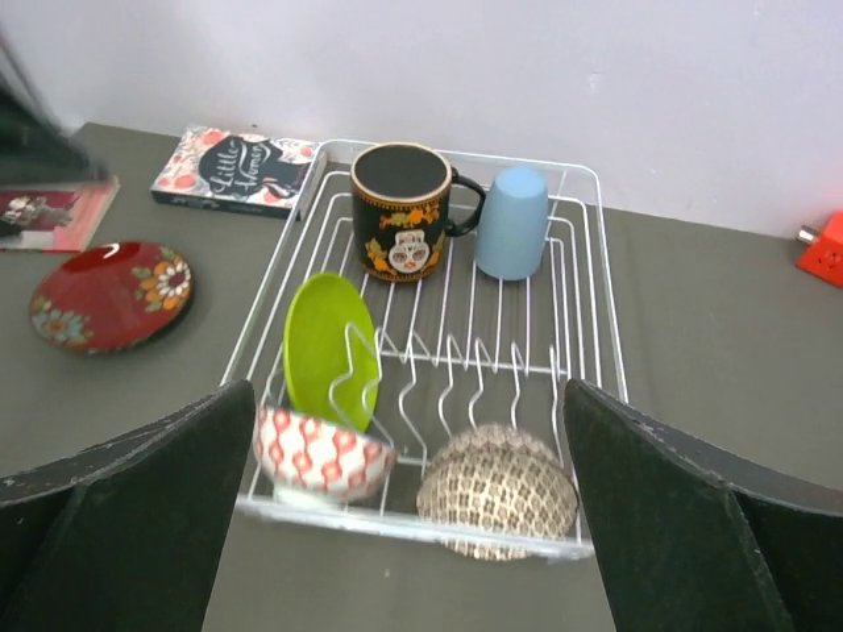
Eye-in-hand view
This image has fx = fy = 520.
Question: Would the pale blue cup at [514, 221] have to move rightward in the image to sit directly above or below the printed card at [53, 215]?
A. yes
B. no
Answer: B. no

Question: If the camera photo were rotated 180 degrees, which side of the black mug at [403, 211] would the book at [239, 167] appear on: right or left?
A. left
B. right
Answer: B. right

